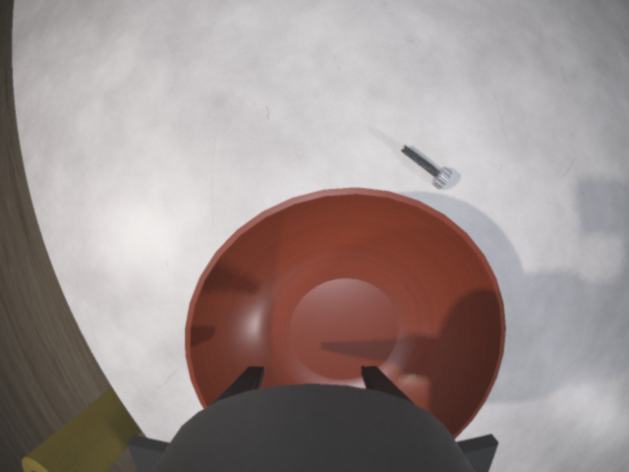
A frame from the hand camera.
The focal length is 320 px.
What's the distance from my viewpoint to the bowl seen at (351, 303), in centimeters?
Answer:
Its depth is about 18.9 centimeters.
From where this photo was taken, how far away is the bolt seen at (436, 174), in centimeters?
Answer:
Somewhere near 17.9 centimeters.
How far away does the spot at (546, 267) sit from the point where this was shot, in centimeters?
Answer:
The camera is 18.9 centimeters from the spot at (546, 267).
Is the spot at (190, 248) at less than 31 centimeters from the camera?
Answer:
Yes
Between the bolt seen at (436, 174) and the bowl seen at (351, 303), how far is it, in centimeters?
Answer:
My estimate is 9.4 centimeters.
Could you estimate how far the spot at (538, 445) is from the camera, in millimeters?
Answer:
196 millimeters or so.
